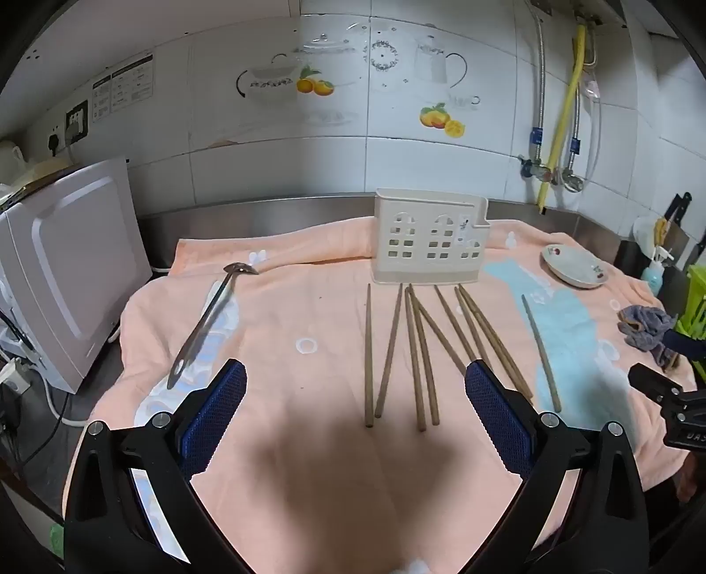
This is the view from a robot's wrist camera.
Question: At what distance from the camera does the spot at [167, 395] appear? Roughly is fine.
Answer: 23 centimetres.

Question: Pick the farther one: the spot at [538, 226] or the spot at [375, 298].
Answer: The spot at [538, 226].

Question: How far off is the spot at [482, 496] from whoever took this picture? Roughly is fine.
Answer: 16 centimetres.

Question: Work out how far the spot at [555, 375] is from the camera's viewpoint. Roughly is fine.
Answer: 27 centimetres.

Question: Find the distance between the spot at [541, 101] and the camera. Roughly is fine.
Answer: 38 centimetres.

Question: the camera and the spot at [337, 64] more than 30 centimetres apart?
Answer: Yes.

Question: The spot at [482, 496] and the spot at [555, 375]: distance? Roughly is fine.
Answer: 19 centimetres.

